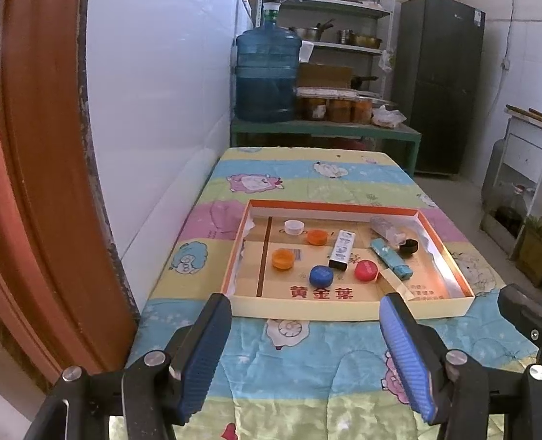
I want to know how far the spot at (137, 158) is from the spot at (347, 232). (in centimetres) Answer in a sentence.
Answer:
It comes to 31.1 cm.
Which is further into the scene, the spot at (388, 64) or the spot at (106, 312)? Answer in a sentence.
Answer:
The more distant is the spot at (388, 64).
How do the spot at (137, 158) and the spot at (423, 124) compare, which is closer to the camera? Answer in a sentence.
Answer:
The spot at (137, 158) is the nearer one.
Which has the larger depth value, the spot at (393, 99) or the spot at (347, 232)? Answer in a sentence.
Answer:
The spot at (393, 99) sits farther back.
